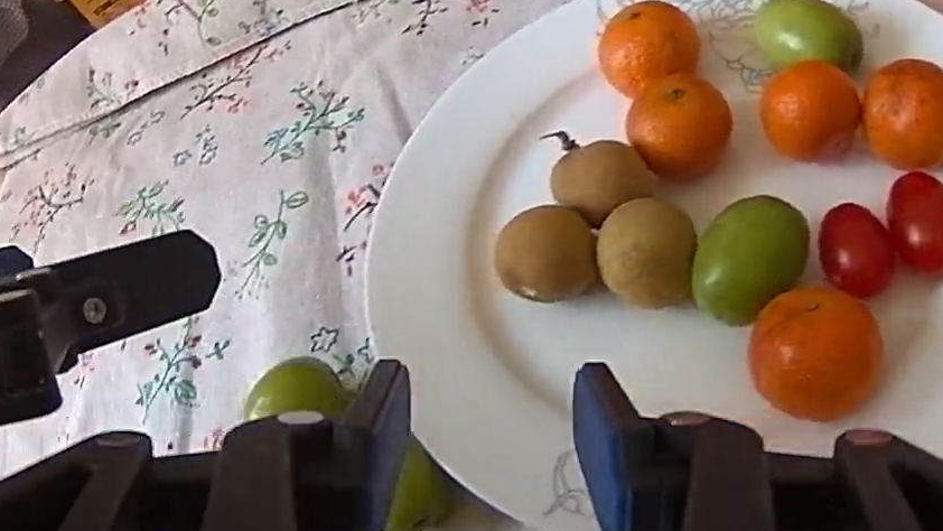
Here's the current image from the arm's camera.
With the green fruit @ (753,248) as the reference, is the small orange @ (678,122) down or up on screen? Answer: up
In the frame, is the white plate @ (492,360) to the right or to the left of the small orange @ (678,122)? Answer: left
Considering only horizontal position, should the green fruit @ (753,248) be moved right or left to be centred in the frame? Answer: left
